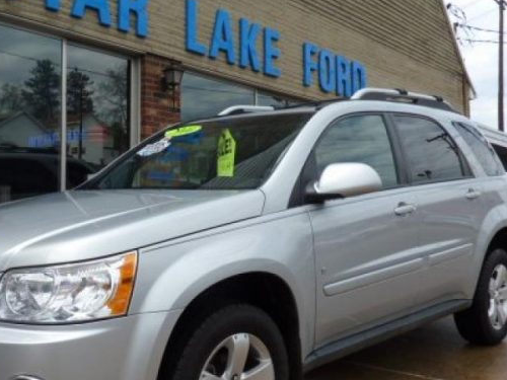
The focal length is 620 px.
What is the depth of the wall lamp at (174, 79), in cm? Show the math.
Opposite edges: (172, 64), (172, 91)
Actual size ≈ 32.5 cm
Apparent size = 91 - 64 = 27 px
Distance = focal length * actual size / apparent size = 620 * 32.5 / 27 = 746.3 cm
